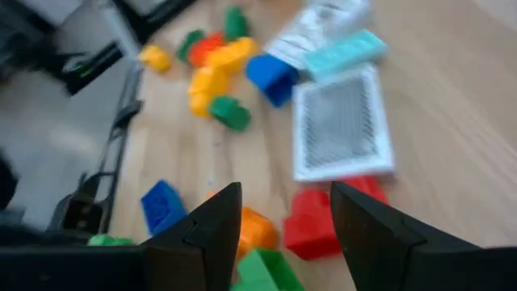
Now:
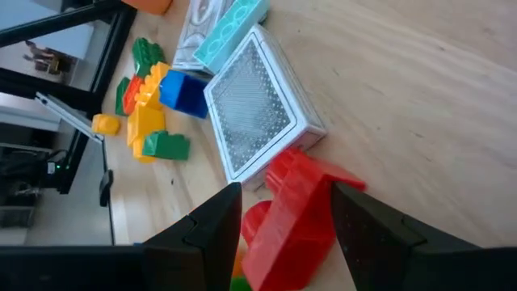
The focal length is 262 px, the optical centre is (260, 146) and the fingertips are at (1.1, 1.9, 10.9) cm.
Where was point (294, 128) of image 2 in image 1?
[377, 160]
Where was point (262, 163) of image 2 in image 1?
[335, 173]
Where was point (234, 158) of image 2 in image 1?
[308, 157]
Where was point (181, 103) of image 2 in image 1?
[269, 89]
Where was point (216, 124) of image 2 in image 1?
[299, 121]
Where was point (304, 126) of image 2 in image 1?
[388, 163]
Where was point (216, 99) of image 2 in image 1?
[307, 101]
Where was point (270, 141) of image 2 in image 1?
[350, 160]
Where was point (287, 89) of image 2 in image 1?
[382, 128]
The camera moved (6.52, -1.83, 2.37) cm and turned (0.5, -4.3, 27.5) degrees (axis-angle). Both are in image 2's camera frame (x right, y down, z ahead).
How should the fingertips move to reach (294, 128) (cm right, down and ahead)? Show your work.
Same point in image 1: (377, 160)
Lens distortion: small
With the camera's turn undone = (377, 160) rotated by (-0.5, 4.3, -27.5) degrees = (394, 100)
Disparity in x = 394 - 294 = 100 px
Pixels from centre = 394 - 260 = 134 px
Depth = (focal length * move right - pixels from centre * move ahead) / disparity = (262 * 6.52 - 134 * 2.37) / 100 = (1708.24 - 317.58) / 100 = 1390.66 / 100 = 13.9 cm
Right of the camera = (x - centre x) * depth / focal length = (294 - 260) * 13.9 / 262 = 1.8 cm
Down from the camera = (y - centre y) * depth / focal length = (128 - 146) * 13.9 / 262 = -1.0 cm
From the fingertips = (right, down, depth) - fingertips = (1.8, -1.0, 13.9) - (1.1, 1.9, 10.9) = (0.7, -2.9, 3.0) cm
Between the fingers? no
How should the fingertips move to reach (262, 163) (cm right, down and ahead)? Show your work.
Same point in image 1: (335, 173)
Lens distortion: small
With the camera's turn undone = (335, 173) rotated by (-0.5, 4.3, -27.5) degrees = (361, 133)
Disparity in x = 361 - 262 = 99 px
Pixels from centre = 361 - 260 = 101 px
Depth = (focal length * move right - pixels from centre * move ahead) / disparity = (262 * 6.52 - 101 * 2.37) / 99 = (1708.24 - 239.37) / 99 = 1468.87 / 99 = 14.8 cm
Right of the camera = (x - centre x) * depth / focal length = (262 - 260) * 14.8 / 262 = 0.1 cm
Down from the camera = (y - centre y) * depth / focal length = (163 - 146) * 14.8 / 262 = 1.0 cm
From the fingertips = (right, down, depth) - fingertips = (0.1, 1.0, 14.8) - (1.1, 1.9, 10.9) = (-1.0, -0.9, 3.9) cm
Between the fingers? no
